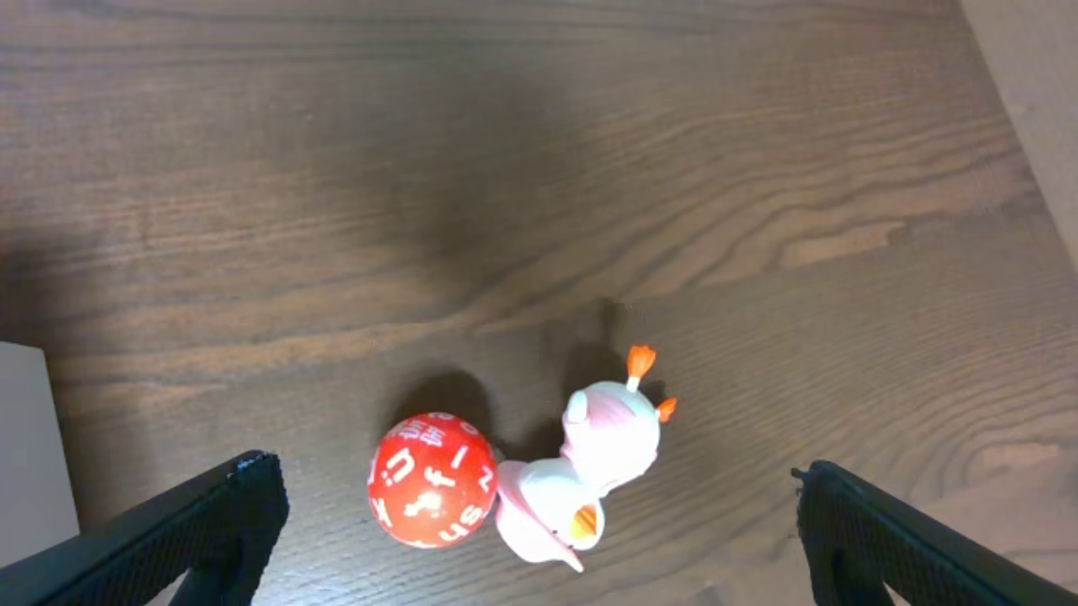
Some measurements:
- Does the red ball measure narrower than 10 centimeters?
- yes
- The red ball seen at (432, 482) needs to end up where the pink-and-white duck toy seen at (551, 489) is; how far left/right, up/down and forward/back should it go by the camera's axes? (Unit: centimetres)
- right: 5.5 centimeters; down: 1.3 centimeters; forward: 3.0 centimeters
